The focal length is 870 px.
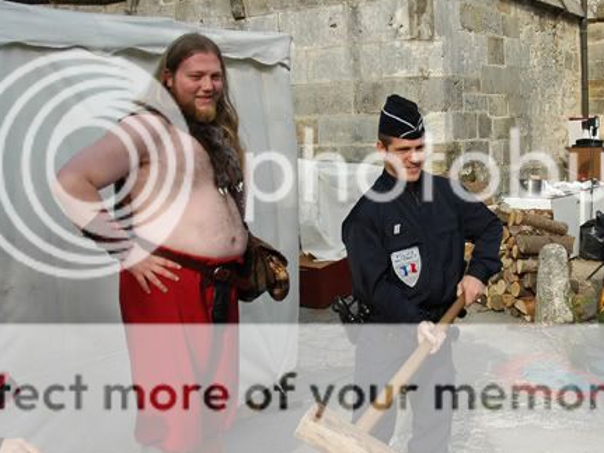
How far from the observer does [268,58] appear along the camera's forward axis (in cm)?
516

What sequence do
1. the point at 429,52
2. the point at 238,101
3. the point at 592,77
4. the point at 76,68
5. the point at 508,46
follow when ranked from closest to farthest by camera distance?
the point at 76,68, the point at 238,101, the point at 429,52, the point at 508,46, the point at 592,77

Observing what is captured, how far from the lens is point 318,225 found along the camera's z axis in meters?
8.30

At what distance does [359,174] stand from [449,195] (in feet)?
15.6

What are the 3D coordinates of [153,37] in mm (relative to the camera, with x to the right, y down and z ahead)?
(-733, -942, 4432)

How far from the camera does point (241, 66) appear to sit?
5051 mm

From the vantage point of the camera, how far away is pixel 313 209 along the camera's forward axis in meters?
8.30

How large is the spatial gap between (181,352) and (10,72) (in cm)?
153

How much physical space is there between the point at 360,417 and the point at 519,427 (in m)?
1.72

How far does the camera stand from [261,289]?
3.69m

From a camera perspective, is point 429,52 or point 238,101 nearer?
point 238,101

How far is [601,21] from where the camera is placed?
12398 millimetres

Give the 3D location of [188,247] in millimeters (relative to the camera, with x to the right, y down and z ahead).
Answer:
(-428, 79, 3401)

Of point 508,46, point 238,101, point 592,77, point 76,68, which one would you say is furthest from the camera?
point 592,77

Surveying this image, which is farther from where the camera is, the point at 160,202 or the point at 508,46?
the point at 508,46

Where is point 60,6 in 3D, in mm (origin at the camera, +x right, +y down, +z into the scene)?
(-2659, -2448, 10003)

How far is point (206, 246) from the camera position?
3.45 meters

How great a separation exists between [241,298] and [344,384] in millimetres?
2175

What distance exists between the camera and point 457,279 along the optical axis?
365 cm

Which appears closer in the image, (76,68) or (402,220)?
(402,220)

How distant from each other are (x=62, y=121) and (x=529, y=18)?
24.8 ft

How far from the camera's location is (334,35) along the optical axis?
8506 millimetres

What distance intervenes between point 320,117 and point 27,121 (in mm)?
5060
